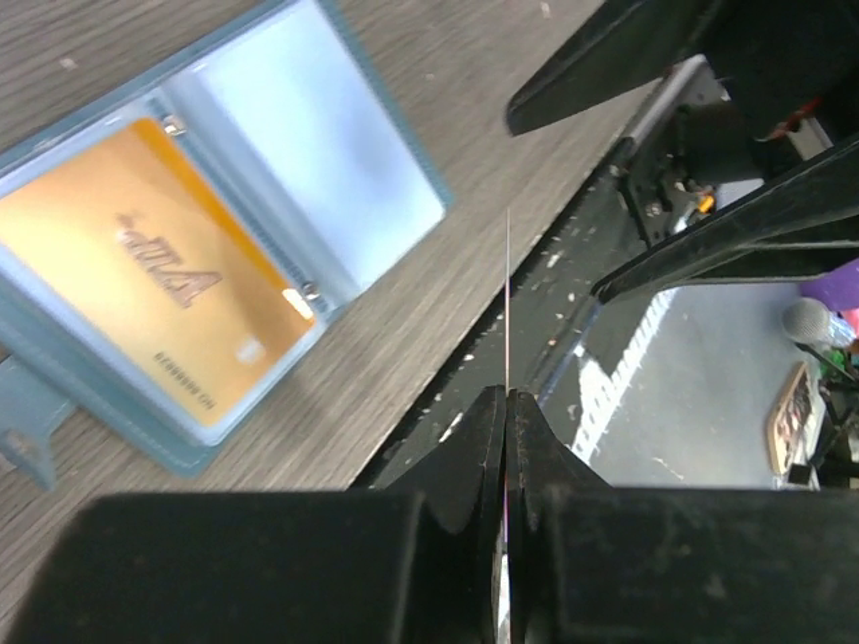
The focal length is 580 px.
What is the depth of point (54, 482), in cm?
16.7
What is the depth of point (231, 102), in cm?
19.1
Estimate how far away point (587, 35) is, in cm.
15.5
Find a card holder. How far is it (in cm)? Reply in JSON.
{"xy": [24, 403], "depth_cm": 15.9}
